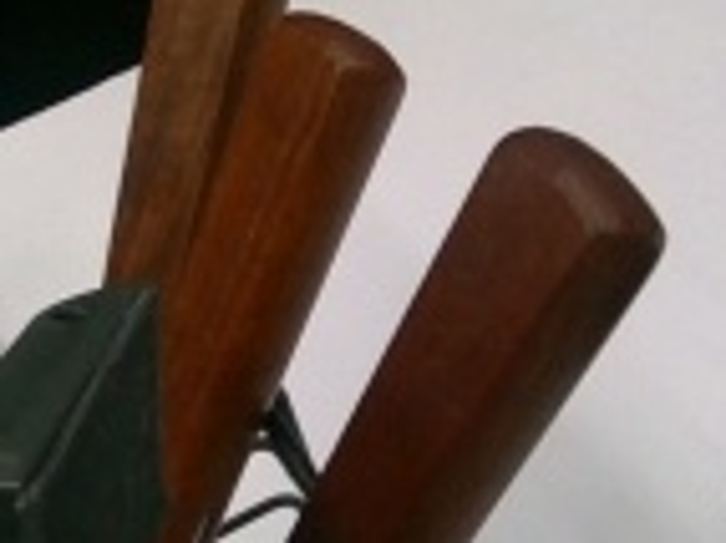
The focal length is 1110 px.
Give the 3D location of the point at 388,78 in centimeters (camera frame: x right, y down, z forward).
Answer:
(0.3, -2.0, 11.3)

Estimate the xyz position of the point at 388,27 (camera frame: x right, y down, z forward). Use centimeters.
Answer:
(1.0, -9.8, 44.6)

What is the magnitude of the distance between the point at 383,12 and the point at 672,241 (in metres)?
0.172

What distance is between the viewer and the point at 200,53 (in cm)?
13.4

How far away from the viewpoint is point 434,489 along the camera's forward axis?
0.311 feet

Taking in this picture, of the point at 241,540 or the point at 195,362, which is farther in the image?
the point at 241,540

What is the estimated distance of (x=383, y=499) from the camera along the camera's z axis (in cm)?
9.9

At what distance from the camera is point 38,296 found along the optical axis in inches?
14.57

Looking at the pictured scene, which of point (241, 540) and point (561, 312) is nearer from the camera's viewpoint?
point (561, 312)

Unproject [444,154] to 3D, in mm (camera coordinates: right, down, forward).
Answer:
(28, -41, 387)

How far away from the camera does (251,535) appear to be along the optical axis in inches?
11.58

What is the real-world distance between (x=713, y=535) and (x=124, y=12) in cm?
92.2

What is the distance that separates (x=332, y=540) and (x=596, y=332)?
0.112 ft

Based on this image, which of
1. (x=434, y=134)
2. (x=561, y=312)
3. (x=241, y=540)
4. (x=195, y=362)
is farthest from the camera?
(x=434, y=134)

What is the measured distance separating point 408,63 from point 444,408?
34.8 centimetres

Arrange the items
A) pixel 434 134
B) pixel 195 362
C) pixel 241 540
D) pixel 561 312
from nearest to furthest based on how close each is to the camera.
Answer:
1. pixel 561 312
2. pixel 195 362
3. pixel 241 540
4. pixel 434 134

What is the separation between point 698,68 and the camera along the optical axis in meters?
0.397

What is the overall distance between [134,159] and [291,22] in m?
0.036

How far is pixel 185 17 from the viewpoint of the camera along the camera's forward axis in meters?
0.135

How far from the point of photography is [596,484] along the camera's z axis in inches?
11.28

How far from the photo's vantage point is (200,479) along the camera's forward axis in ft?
0.423

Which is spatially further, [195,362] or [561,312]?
[195,362]

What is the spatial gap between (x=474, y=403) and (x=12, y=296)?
0.309 meters
